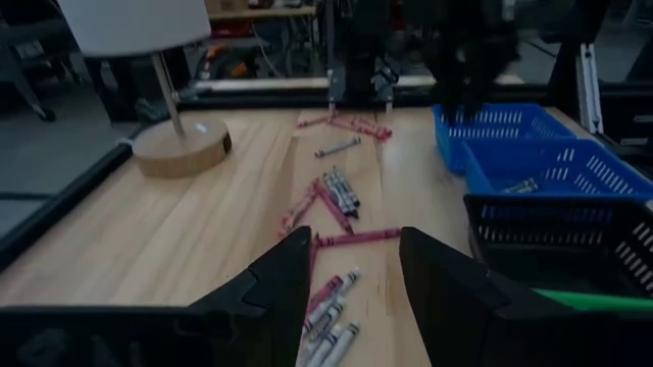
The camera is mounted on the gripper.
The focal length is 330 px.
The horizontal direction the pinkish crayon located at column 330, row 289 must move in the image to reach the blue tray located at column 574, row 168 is right.
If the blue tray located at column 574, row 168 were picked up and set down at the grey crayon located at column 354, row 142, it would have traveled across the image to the left.
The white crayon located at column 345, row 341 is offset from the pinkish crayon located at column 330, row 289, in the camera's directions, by 1.1 cm right, 2.7 cm down and 4.0 cm back.
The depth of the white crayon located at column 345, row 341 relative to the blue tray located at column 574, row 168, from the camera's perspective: closer.
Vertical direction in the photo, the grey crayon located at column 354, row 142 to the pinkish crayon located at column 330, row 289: down.
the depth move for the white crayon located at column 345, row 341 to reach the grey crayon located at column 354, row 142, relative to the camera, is farther
